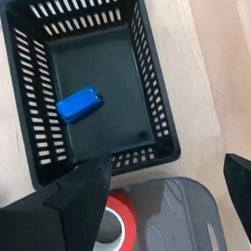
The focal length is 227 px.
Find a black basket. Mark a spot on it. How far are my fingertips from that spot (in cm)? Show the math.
Where the fingertips would meet: at (170, 163), depth ≈ 10.9 cm
Black basket: at (136, 111), depth ≈ 22.4 cm
Forward = object depth - fingertip depth = 22.4 - 10.9 = 11.5 cm
Right of the fingertips ≈ -2.3 cm
Down from the fingertips ≈ -3.1 cm
Total distance = sqrt(forward^2 + right^2 + down^2) = sqrt(11.5^2 + (-2.3)^2 + (-3.1)^2) = 12.1 cm
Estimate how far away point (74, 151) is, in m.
0.22
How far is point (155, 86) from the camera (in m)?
0.18
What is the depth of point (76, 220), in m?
0.07
